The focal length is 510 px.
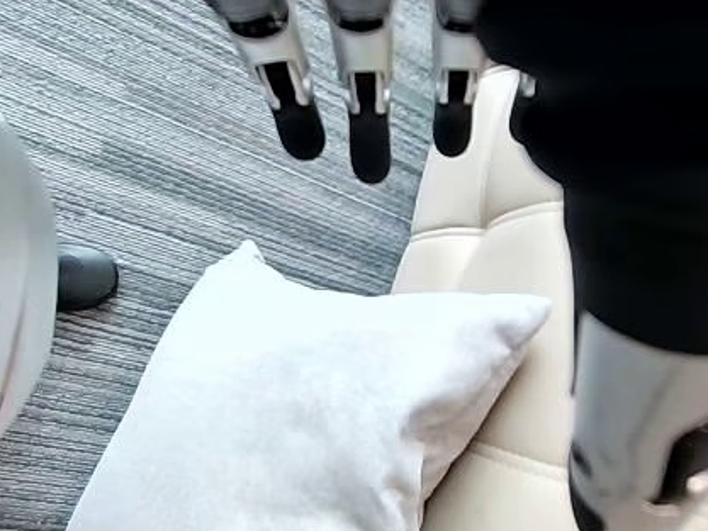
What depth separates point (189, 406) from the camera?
0.42 metres

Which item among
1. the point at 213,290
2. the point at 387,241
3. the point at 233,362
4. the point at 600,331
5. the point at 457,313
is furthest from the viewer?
the point at 387,241

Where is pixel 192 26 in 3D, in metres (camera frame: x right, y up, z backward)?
(-0.185, 0.279, -0.626)

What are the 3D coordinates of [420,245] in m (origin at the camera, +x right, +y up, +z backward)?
(0.076, 0.023, -0.577)

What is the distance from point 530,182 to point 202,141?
38.0cm

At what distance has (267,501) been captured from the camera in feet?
1.09

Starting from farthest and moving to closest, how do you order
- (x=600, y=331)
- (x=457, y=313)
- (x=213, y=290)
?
1. (x=213, y=290)
2. (x=457, y=313)
3. (x=600, y=331)

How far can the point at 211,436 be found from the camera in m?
0.39

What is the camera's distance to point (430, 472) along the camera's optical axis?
0.33 meters

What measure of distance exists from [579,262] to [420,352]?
0.855ft

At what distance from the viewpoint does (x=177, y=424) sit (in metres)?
0.42

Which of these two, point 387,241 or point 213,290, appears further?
point 387,241

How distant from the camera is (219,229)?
0.61m

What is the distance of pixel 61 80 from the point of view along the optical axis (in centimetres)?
56.4

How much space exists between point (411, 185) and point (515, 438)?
0.43m

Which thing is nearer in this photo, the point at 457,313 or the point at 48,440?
the point at 457,313

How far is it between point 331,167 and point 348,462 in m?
0.43

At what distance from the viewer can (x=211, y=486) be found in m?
0.36

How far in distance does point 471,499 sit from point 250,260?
1.117 feet

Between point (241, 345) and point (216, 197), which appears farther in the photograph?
point (216, 197)

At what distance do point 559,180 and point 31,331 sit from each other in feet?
0.54

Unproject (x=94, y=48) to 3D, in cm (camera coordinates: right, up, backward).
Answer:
(-27.0, 22.9, -58.0)

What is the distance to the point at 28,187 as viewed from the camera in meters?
0.17
